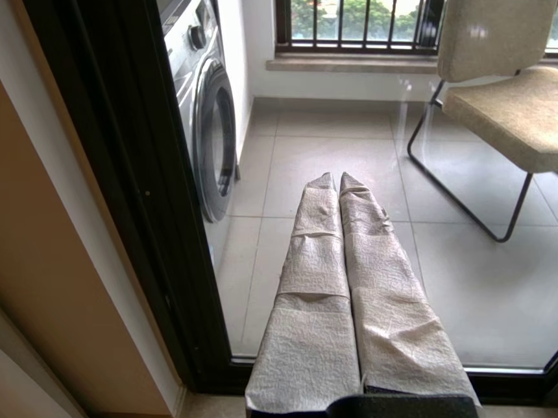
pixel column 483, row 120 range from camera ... 132.0 cm
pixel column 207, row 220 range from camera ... 108.4 cm
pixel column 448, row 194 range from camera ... 158.6 cm
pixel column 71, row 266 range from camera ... 62.3 cm
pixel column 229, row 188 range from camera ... 129.7 cm
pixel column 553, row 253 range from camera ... 136.2 cm
